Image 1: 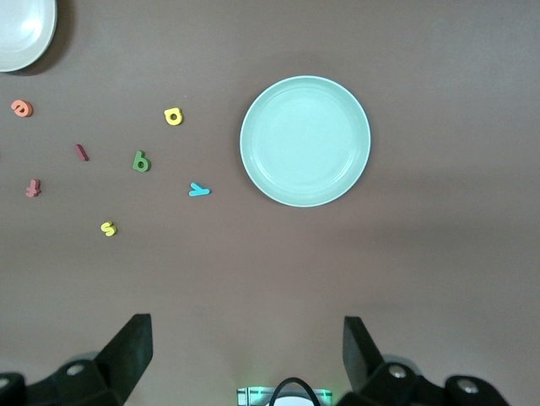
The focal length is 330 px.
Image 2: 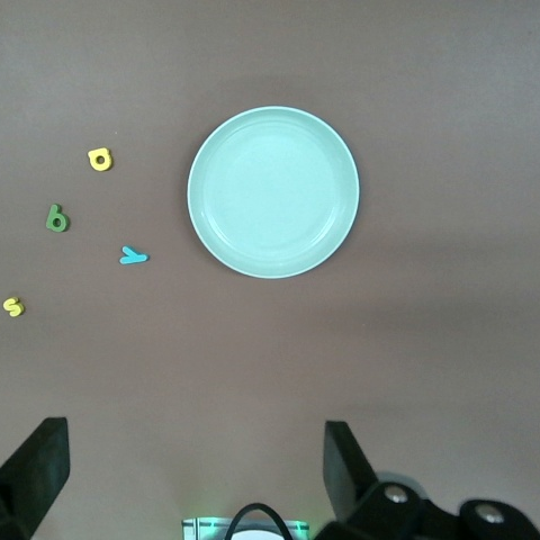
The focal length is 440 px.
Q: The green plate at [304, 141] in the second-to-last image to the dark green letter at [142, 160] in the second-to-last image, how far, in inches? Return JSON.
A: {"value_in": 10.5}
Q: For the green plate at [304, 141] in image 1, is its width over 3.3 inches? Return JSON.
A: {"value": true}
